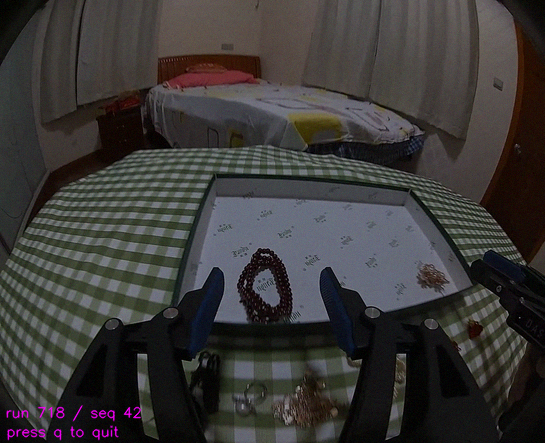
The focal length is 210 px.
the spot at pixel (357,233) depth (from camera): 26.4 cm
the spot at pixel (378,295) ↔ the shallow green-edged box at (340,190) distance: 17.5 cm
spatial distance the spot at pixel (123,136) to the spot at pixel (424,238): 222.3 cm
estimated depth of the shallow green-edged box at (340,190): 31.3 cm
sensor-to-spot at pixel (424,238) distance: 26.8 cm
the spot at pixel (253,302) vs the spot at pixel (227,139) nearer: the spot at pixel (253,302)
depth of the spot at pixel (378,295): 19.0 cm
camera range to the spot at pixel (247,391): 11.7 cm
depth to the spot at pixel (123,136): 150.9 cm
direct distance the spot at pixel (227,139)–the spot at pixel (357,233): 62.0 cm
